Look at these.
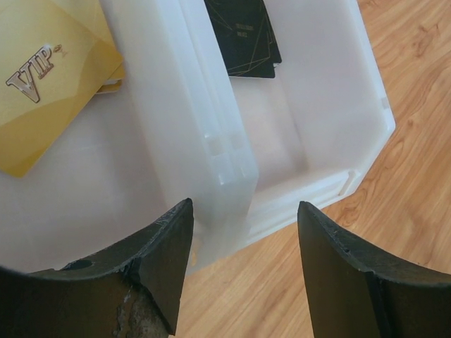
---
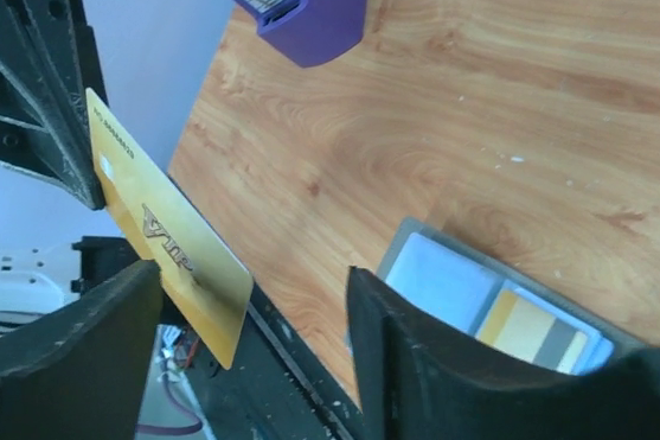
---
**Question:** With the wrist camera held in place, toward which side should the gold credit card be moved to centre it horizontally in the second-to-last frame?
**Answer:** right

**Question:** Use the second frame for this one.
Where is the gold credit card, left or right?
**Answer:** left

